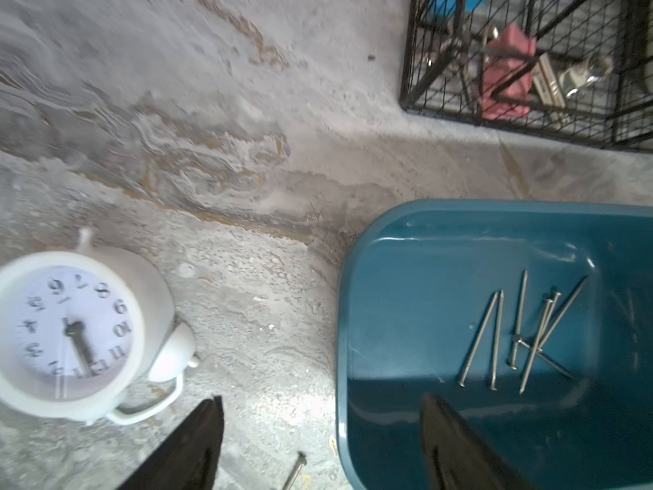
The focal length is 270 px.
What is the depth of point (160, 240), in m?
0.188
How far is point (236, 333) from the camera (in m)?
0.196
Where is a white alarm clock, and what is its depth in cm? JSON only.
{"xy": [59, 335], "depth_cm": 15.6}
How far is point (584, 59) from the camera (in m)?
0.219
